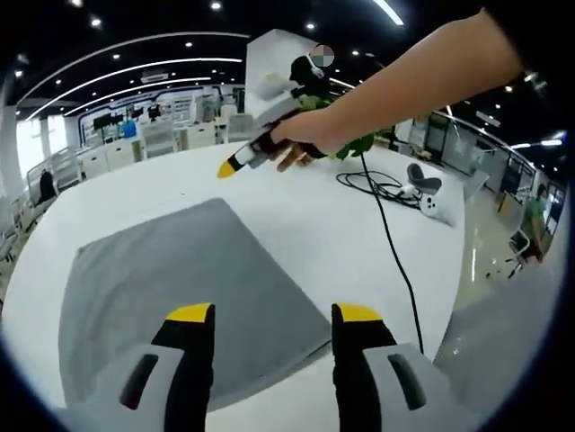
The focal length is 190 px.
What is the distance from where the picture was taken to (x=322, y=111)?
8.39 inches

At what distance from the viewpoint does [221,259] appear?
0.272 m

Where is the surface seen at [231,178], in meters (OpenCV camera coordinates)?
(-0.152, -0.123, 0.554)

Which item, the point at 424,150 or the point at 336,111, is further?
the point at 424,150

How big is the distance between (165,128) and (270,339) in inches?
110.45

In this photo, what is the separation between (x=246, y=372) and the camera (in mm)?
141

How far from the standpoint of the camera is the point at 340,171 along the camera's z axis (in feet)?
2.259

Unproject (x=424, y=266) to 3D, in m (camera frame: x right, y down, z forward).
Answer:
(0.266, 0.088, 0.273)

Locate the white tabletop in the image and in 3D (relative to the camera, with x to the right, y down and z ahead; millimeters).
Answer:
(297, 193), at (41, -68, 488)

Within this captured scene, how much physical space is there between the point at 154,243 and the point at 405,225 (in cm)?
54.0

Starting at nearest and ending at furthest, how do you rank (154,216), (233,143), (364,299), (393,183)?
(364,299) < (154,216) < (393,183) < (233,143)

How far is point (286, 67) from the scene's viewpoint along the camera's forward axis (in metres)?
2.574

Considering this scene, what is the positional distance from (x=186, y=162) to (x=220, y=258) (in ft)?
1.994

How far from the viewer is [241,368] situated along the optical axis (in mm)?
143

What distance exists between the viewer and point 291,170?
64.5 centimetres

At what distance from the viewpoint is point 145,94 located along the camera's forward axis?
368.0cm

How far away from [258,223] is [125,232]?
0.290 metres

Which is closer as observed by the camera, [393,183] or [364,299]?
[364,299]

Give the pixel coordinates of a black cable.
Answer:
(388, 235)
